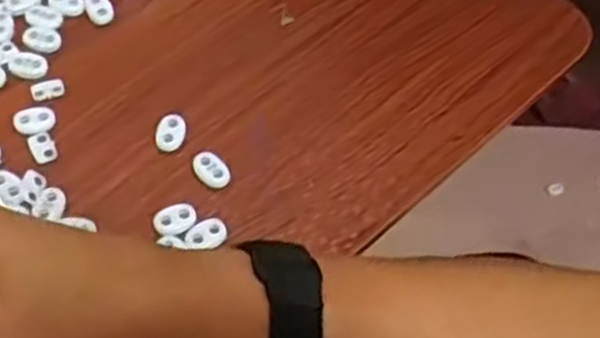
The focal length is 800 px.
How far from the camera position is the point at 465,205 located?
1070mm

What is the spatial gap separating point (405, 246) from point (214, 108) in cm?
67.1

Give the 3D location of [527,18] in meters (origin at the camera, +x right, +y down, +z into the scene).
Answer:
(0.138, -0.092, 0.510)

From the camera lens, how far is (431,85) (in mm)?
478

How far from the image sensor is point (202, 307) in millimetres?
275

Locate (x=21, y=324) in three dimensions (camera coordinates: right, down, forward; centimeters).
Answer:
(-9.0, 5.0, 25.0)

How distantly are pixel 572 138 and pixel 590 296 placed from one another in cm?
81.7

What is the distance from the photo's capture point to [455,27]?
50.2 centimetres

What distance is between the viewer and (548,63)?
19.33 inches

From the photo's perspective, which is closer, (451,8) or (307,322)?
(307,322)

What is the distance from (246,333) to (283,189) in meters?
0.16

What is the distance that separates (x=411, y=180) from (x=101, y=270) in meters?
0.22

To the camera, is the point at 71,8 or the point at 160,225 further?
the point at 71,8

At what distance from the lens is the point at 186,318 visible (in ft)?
0.89

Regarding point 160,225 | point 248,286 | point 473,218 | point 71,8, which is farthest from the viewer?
point 473,218

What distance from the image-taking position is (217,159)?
1.397 ft

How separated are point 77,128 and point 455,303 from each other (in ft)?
0.75

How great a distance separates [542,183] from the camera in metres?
1.09

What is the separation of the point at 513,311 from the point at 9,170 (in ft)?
0.84

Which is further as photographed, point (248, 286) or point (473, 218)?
point (473, 218)

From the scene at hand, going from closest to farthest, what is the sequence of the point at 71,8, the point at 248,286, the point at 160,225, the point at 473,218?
the point at 248,286 < the point at 160,225 < the point at 71,8 < the point at 473,218

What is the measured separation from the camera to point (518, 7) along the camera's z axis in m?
0.52

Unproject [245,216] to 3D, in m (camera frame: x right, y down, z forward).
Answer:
(-0.029, 0.025, 0.421)
